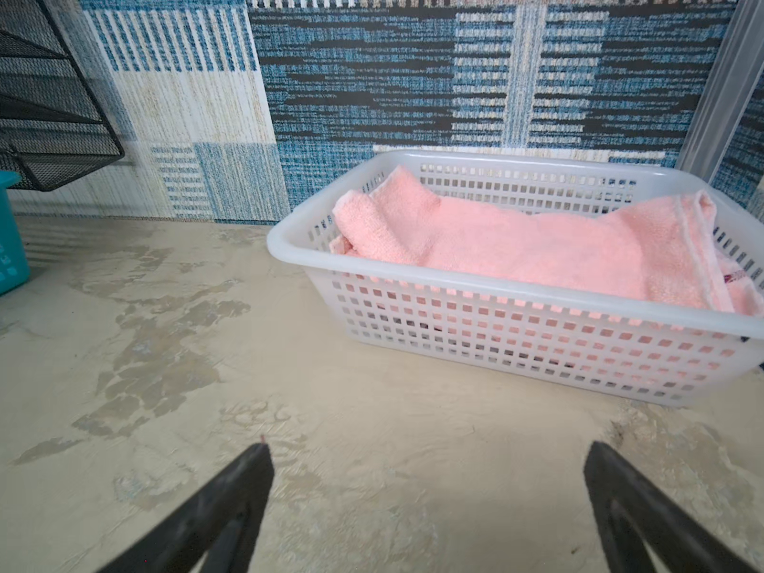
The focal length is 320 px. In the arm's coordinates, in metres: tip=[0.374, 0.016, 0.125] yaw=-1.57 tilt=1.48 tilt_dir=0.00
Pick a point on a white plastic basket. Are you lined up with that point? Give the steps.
White plastic basket: at (546, 298)
Going straight down, the gripper lands: below the image
Gap right in the image: about 0.065 m
Gap up in the image: about 0.089 m
Image right, in the arm's axes = (cos(yaw), sin(yaw)) = (cos(-1.57), sin(-1.57)) = (0.001, -1.000)
Image up, in the arm's axes = (-sin(yaw), cos(yaw)) = (1.000, 0.001)
Move = gap right * image right + gap up * image up = 0.065 * (0.001, -1.000) + 0.089 * (1.000, 0.001) = (0.089, -0.065) m
Goal = tip + move = (0.374, 0.016) + (0.089, -0.065) = (0.463, -0.049) m
Length of the move = sqrt(0.089^2 + (-0.065)^2) = 0.110 m
Lined up (within 0.02 m)? 0.110 >= 0.02, so no
